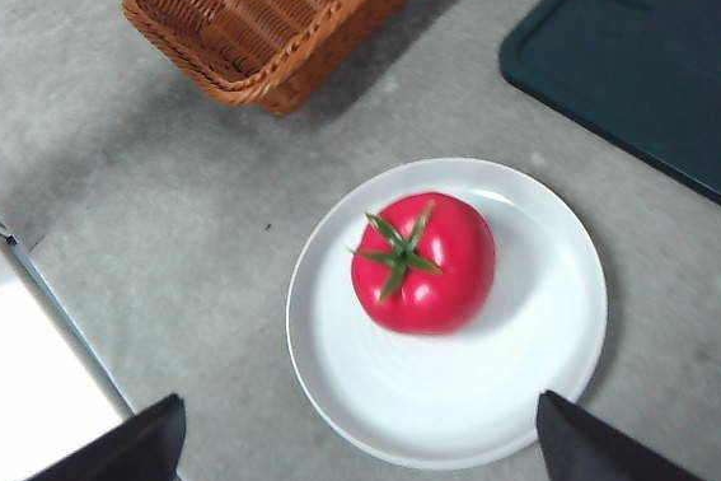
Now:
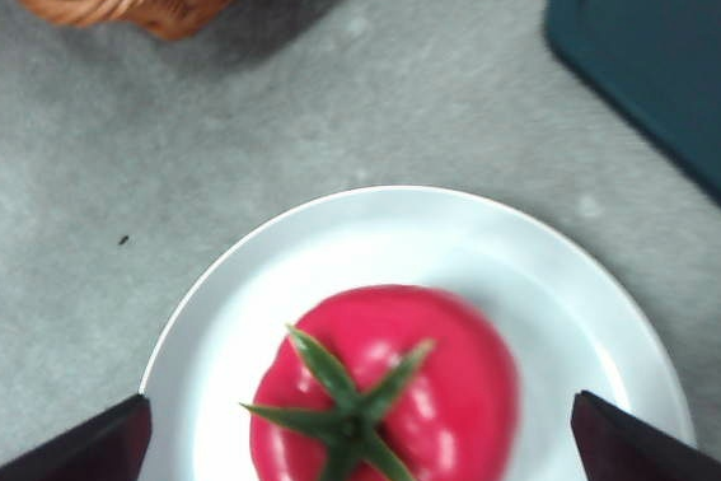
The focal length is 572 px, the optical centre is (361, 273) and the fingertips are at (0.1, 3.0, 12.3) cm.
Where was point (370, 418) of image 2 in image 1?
[410, 248]
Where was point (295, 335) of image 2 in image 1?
[372, 219]
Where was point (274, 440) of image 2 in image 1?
[365, 269]
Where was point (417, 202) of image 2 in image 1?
[435, 167]
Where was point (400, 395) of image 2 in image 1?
[423, 233]
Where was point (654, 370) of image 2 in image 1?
[578, 234]
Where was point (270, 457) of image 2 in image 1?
[364, 277]
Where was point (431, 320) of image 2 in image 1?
[436, 198]
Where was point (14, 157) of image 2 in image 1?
[200, 193]
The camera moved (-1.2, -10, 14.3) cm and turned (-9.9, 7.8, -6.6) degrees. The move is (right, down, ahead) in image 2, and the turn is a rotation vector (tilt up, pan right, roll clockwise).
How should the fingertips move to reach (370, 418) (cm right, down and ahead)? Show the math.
Same point in image 1: (410, 248)
Lens distortion: small
Without the rotation = (410, 248) rotated by (9.9, -7.8, 6.6) degrees = (341, 149)
Shift in y = 149 - 418 = -269 px
Pixels from centre = 149 - 273 = -124 px
Depth = (focal length * move down - pixels from centre * move ahead) / shift = (572 * (-10) - (-124) * 14.3) / (-269) = (-5720 - (-1773.2)) / (-269) = -3946.8 / (-269) = 14.7 cm
Right of the camera = (x - centre x) * depth / focal length = (370 - 361) * 14.7 / 572 = 0.2 cm
Down from the camera = (y - centre y) * depth / focal length = (418 - 273) * 14.7 / 572 = 3.7 cm
Offset = (right, down, depth) - fingertips = (0.2, 3.7, 14.7) - (0.1, 3.0, 12.3) = (0.1, 0.7, 2.4) cm
Would closing now pinch that exact spot? no
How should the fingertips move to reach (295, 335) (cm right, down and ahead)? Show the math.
Same point in image 1: (372, 219)
Lens distortion: small
Without the rotation = (372, 219) rotated by (9.9, -7.8, 6.6) degrees = (305, 113)
Shift in y = 113 - 335 = -222 px
Pixels from centre = 113 - 273 = -160 px
Depth = (focal length * move down - pixels from centre * move ahead) / shift = (572 * (-10) - (-160) * 14.3) / (-222) = (-5720 - (-2288)) / (-222) = -3432 / (-222) = 15.5 cm
Right of the camera = (x - centre x) * depth / focal length = (295 - 361) * 15.5 / 572 = -1.8 cm
Down from the camera = (y - centre y) * depth / focal length = (335 - 273) * 15.5 / 572 = 1.7 cm
Offset = (right, down, depth) - fingertips = (-1.8, 1.7, 15.5) - (0.1, 3.0, 12.3) = (-1.9, -1.3, 3.2) cm
Would closing now pinch that exact spot? no
